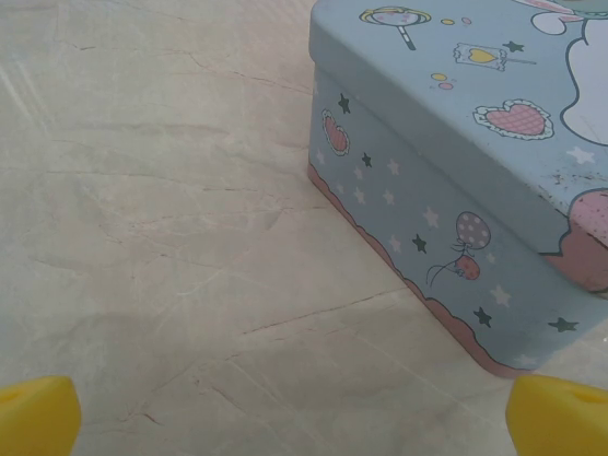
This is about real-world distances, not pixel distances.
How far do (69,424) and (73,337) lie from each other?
0.07 m

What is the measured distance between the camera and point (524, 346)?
0.417ft

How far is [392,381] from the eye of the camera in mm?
145

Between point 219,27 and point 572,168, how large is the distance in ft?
0.81

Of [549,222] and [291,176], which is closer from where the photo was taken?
[549,222]

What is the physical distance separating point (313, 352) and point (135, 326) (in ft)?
0.21

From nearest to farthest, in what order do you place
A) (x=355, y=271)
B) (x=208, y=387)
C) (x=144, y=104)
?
(x=208, y=387) → (x=355, y=271) → (x=144, y=104)

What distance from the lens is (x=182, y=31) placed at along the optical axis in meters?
0.28

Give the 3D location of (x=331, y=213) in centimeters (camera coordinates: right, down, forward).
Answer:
(1.2, -0.6, 18.8)

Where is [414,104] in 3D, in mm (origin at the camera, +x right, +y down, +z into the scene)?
(30, -33, 116)

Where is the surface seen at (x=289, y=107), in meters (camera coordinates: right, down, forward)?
(-0.008, -0.065, 0.233)

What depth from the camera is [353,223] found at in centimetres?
18.1

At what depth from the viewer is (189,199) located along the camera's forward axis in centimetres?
19.1

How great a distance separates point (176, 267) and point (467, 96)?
11.9 cm

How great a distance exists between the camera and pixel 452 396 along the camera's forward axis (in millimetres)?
142

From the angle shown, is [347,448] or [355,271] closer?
[347,448]

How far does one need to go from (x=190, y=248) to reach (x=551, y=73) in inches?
5.39

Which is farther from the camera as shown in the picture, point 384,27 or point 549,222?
point 384,27

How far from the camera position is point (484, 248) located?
4.74 inches

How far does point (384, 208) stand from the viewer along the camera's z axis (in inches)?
6.10

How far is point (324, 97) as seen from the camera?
6.14 inches

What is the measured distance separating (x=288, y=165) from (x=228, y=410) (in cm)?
11.4

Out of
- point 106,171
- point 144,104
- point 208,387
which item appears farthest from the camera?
point 144,104
